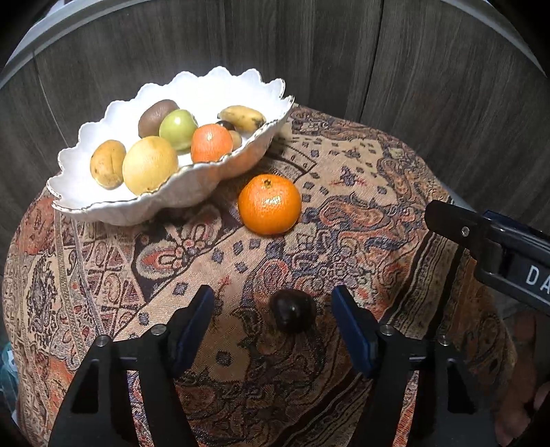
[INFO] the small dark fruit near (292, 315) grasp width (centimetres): 2.6
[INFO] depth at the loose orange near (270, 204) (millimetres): 142
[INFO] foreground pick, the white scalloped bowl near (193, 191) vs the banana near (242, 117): white scalloped bowl
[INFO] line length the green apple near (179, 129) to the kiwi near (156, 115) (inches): 2.3
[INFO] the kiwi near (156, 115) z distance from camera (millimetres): 196
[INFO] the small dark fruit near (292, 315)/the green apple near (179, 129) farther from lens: green apple
